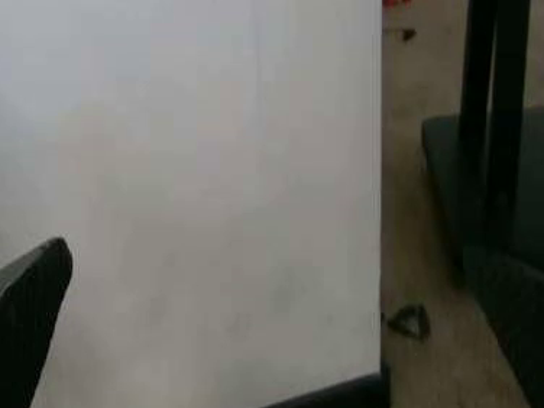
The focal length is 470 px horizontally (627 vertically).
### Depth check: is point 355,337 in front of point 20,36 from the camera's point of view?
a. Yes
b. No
b.

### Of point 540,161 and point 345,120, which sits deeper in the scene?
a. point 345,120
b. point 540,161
b.

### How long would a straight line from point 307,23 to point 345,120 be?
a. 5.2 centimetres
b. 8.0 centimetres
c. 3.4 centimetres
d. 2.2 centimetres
b.

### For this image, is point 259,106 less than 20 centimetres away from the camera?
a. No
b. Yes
a.

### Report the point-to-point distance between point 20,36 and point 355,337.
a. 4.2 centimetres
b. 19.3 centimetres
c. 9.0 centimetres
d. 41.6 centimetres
d.

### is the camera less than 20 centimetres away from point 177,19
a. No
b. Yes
a.

